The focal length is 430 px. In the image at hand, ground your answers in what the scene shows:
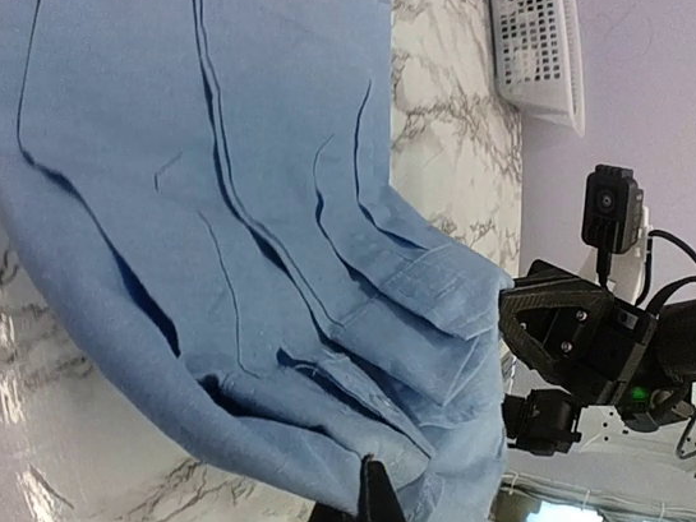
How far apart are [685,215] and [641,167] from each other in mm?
110

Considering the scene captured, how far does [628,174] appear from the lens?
22.3 cm

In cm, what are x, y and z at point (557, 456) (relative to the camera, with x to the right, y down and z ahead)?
(39.1, 36.7, 68.6)

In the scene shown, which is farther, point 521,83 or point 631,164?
point 631,164

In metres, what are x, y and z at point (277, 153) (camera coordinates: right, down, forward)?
(-0.035, -0.054, 0.210)

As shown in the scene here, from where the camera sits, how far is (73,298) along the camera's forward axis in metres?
0.115

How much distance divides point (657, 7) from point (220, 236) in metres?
0.829

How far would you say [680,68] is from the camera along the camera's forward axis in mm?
533

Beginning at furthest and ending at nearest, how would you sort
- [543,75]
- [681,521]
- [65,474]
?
[681,521] → [543,75] → [65,474]

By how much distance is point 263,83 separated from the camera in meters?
0.197

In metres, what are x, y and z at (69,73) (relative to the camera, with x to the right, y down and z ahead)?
(-0.099, -0.066, 0.121)

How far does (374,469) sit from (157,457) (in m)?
0.137

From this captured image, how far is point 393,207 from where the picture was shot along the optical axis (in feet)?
0.918

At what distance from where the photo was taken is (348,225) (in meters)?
0.249

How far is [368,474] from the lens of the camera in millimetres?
83

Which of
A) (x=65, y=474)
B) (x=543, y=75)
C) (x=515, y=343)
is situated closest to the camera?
(x=65, y=474)

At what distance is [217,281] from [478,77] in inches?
16.87

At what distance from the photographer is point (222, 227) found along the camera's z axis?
0.184 metres

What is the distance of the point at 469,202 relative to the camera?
1.505 ft

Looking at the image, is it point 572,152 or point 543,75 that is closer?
point 543,75

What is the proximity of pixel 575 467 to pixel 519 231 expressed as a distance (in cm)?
45.9

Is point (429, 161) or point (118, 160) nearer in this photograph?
point (118, 160)

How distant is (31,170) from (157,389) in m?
0.084
